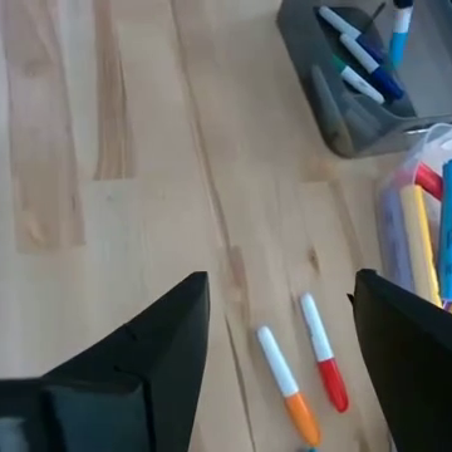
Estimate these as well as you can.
[INFO] in-hand camera vertical offset from the tool axis to the red-capped marker at (324, 352): 13.9 cm down.
[INFO] hand lateral shift for the red-capped marker at (324, 352): 4.4 cm to the right.
[INFO] range to the orange-capped marker at (279, 374) from gripper tips: 20.0 cm.
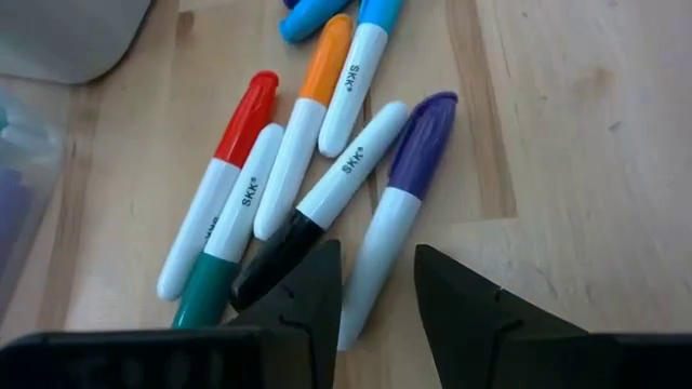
[INFO] in-hand camera vertical offset from the tool axis to the black-capped marker at (279, 251): 0.2 cm up.
[INFO] hand lateral shift for the black-capped marker at (279, 251): 3.2 cm to the left.
[INFO] range to the purple-capped marker at (424, 141) from gripper tips: 3.9 cm.
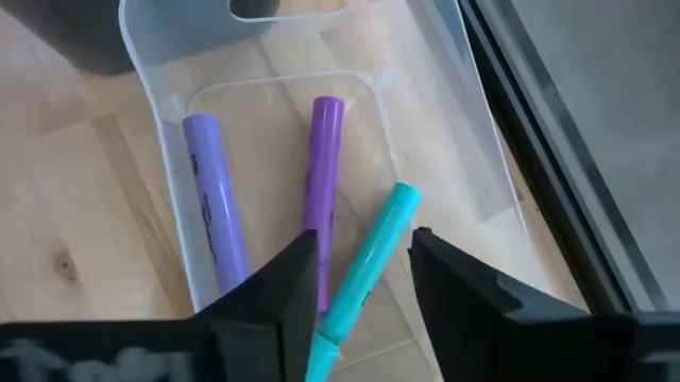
[INFO] in-hand camera vertical offset from the tool axis to the teal marker at (366, 263): 5.1 cm down.
[INFO] hand lateral shift for the lavender marker at (213, 207): 7.6 cm to the left.
[INFO] range to the purple marker at (322, 181) from gripper tips: 9.1 cm.
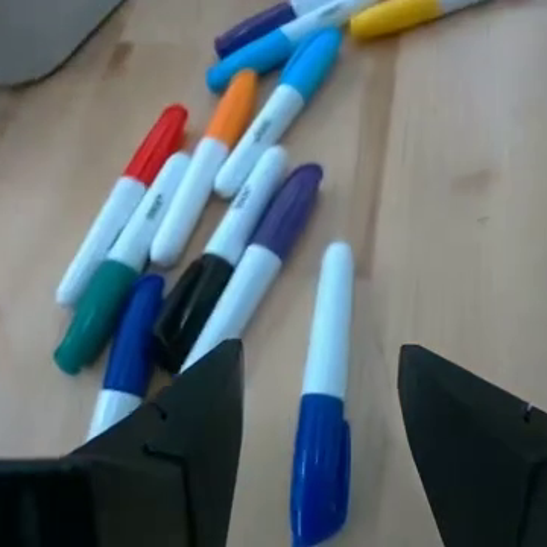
[INFO] in-hand camera vertical offset from the tool axis to the purple-capped marker at (256, 251): 1.0 cm up.
[INFO] hand lateral shift for the blue cap at (316, 401): 0.1 cm to the left.
